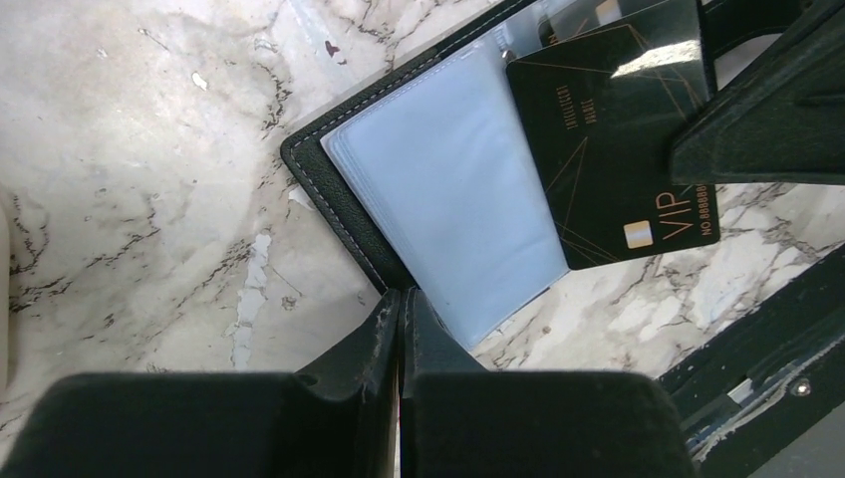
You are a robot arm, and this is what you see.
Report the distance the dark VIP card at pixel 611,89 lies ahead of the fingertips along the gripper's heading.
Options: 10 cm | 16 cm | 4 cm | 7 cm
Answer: 4 cm
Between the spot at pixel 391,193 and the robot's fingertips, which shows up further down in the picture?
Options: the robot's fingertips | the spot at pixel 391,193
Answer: the robot's fingertips
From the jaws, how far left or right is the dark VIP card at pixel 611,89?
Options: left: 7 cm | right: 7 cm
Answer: right: 7 cm
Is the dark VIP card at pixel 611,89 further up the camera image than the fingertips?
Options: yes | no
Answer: yes
